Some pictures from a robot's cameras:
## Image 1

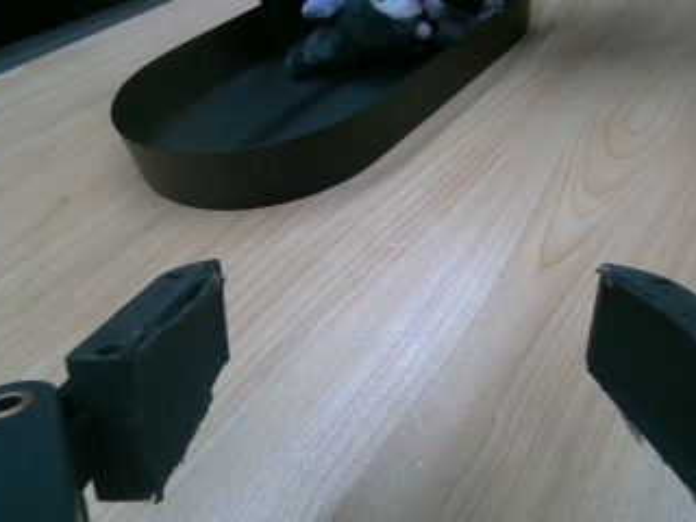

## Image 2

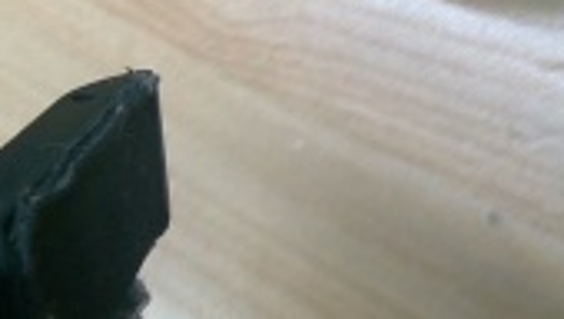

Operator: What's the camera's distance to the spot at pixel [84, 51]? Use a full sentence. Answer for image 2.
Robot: The distance between the lens and the spot at pixel [84, 51] is 15 centimetres.
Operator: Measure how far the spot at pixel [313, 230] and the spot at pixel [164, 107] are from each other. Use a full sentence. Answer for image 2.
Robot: A straight line from the spot at pixel [313, 230] to the spot at pixel [164, 107] would be 4 centimetres long.
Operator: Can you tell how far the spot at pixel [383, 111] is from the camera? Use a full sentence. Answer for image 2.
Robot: Measured from the camera, the spot at pixel [383, 111] is 14 centimetres away.
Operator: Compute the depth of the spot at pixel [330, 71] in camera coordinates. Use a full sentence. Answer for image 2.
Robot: The camera is separated from the spot at pixel [330, 71] by 14 centimetres.
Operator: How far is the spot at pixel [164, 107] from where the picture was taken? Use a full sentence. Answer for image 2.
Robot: The photo places the spot at pixel [164, 107] at a depth of 15 centimetres.
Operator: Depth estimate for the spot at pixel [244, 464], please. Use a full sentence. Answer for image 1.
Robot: The spot at pixel [244, 464] sits 13 centimetres from the camera.
